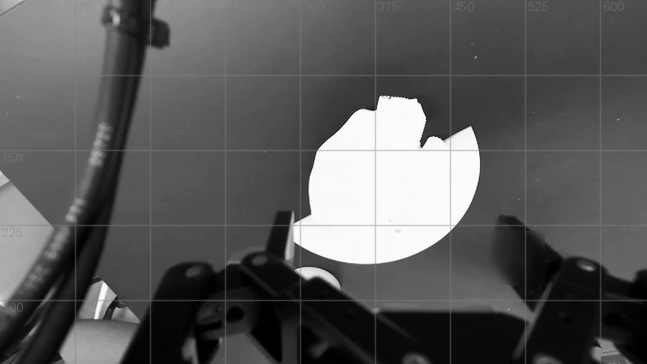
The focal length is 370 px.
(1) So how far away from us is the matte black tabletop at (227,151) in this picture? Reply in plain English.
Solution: That's 434 mm.
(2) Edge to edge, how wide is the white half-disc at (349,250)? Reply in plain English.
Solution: roughly 190 mm
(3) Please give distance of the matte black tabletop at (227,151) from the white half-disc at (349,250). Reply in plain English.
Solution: Roughly 203 mm in a straight line.
